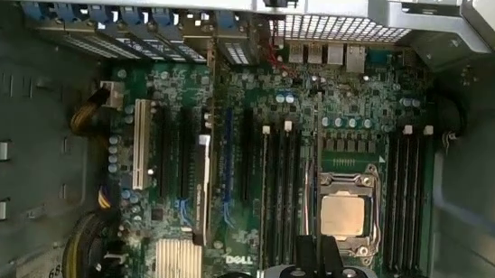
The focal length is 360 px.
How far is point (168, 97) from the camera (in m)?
0.349
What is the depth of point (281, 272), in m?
0.112
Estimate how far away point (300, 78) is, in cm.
33.7
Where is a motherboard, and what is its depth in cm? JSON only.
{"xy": [236, 160], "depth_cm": 35.2}
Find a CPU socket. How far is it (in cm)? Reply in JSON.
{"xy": [350, 203], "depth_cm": 34.8}
